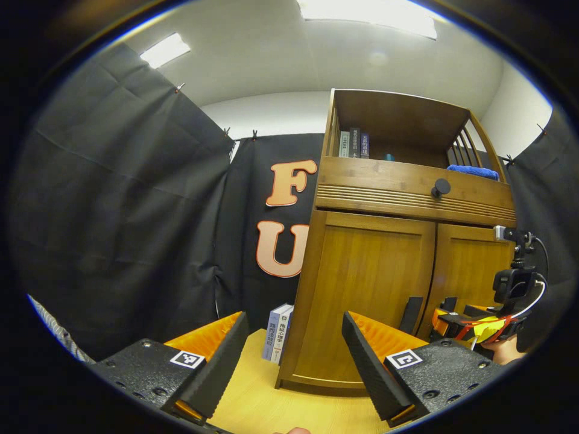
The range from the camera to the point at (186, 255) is 850 mm.
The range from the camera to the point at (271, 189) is 1085 mm.
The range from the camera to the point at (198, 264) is 893 mm.
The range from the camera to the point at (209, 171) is 1062 mm.
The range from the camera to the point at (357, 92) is 578 mm.
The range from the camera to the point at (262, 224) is 1042 mm.
